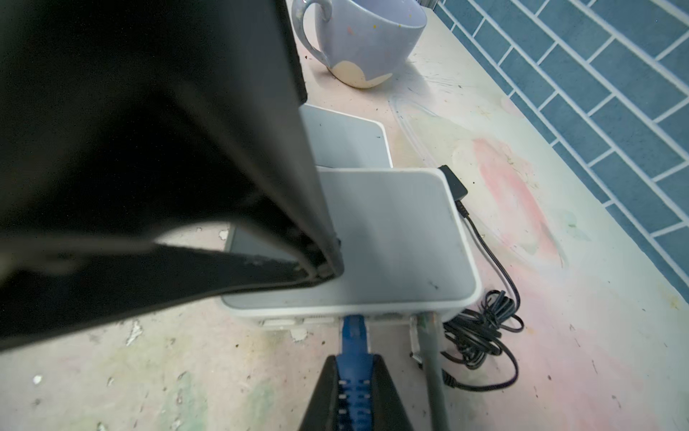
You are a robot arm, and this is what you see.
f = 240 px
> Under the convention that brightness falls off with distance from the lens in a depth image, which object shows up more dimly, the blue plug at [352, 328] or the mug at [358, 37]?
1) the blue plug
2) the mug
2) the mug
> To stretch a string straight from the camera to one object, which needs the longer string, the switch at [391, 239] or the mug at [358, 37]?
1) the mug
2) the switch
1) the mug
